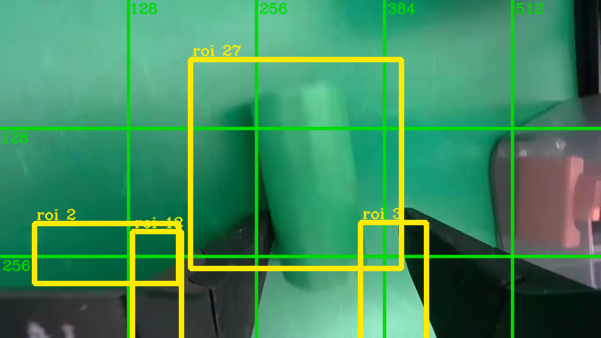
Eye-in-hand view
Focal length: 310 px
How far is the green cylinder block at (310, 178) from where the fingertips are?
0.026 metres
